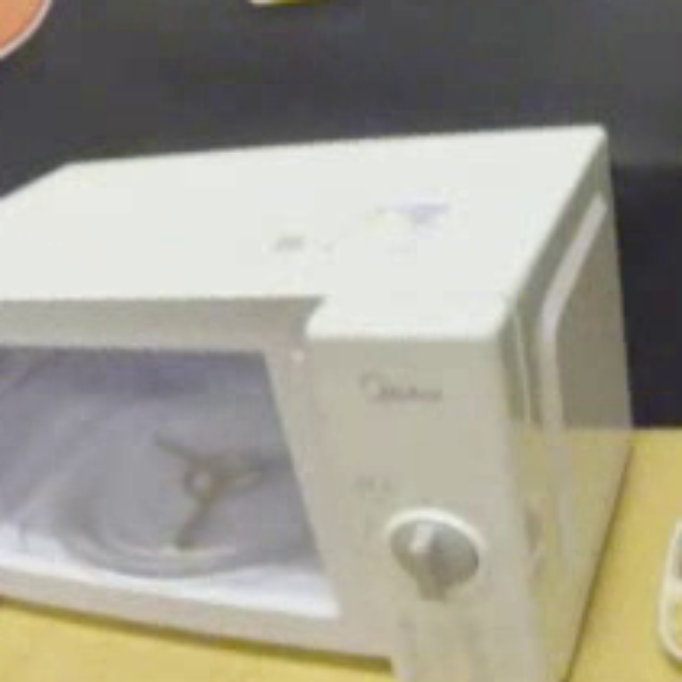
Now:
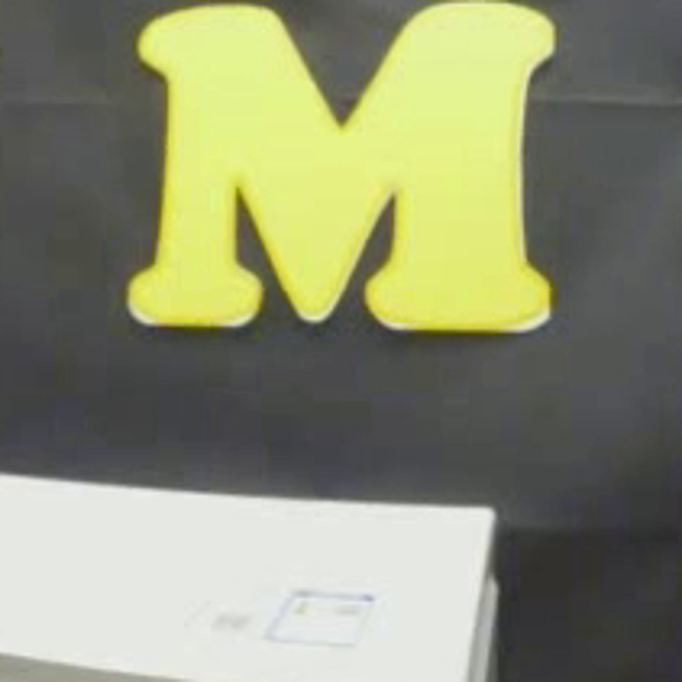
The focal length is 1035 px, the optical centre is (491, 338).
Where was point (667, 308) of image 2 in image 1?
out of view
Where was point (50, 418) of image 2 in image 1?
[173, 111]
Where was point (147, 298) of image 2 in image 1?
out of view
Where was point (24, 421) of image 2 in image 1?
[149, 119]
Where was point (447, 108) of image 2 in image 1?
out of view
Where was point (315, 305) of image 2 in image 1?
out of view
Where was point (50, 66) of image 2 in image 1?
out of view
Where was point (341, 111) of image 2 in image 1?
out of view
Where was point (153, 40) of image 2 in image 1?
out of view
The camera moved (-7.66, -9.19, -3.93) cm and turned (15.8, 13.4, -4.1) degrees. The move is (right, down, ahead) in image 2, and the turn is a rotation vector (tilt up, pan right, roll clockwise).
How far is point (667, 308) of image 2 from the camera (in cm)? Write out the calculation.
Same point in image 1: out of view, so can't triangulate
Depth: about 82.1 cm
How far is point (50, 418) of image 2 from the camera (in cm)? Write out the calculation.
Same point in image 1: (173, 111)
Lens distortion: too large to triangulate
Depth: about 85.5 cm
